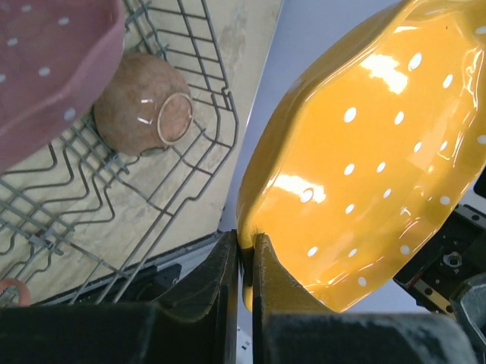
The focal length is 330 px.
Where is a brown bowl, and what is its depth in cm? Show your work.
Position in the image: (143, 110)
Edges: (120, 152), (172, 66)
Size in the image = √((172 - 120)² + (152 - 66)²) = 100 px
True size ≈ 12.0 cm
Depth = focal length · true size / size in the image = 330 · 12.0 / 100 = 39.6 cm
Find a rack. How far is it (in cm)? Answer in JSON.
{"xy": [56, 225], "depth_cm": 39.1}
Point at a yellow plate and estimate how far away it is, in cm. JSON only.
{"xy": [380, 136], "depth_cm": 16.4}
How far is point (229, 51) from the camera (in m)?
0.584
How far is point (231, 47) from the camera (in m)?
0.586
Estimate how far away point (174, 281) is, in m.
0.661
